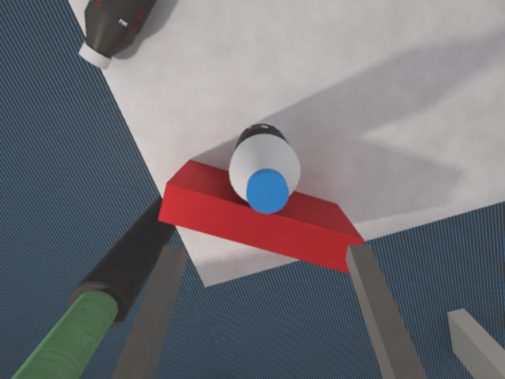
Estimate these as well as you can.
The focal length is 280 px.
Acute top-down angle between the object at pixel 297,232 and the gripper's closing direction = 19°
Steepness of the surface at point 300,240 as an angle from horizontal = 0°
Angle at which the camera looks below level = 71°
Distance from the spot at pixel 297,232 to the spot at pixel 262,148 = 10.8 centimeters
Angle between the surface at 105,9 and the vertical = 88°
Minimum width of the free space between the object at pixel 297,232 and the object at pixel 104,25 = 13.4 centimeters
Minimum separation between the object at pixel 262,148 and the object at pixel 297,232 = 1.3 centimeters
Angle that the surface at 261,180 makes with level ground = 0°
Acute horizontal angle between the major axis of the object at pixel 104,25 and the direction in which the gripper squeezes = 52°
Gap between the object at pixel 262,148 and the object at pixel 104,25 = 15.4 centimeters
